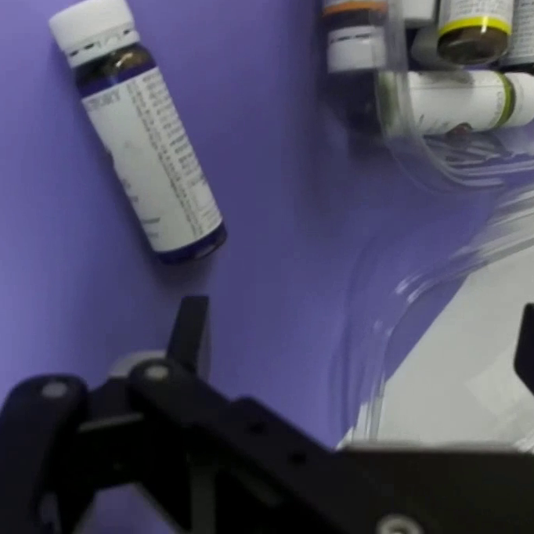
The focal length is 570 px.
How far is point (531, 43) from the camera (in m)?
0.237
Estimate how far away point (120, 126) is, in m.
0.160
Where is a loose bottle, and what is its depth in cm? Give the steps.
Pixel: (155, 161)
Edge pixels: (82, 1), (198, 257)
Apparent span = √((198 − 82)² + (257 − 1)²) = 281 px
Real span ≈ 7.7 cm
Depth = focal length × real span / apparent span = 570 × 7.7 / 281 = 15.6 cm
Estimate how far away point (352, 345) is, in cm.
24.4
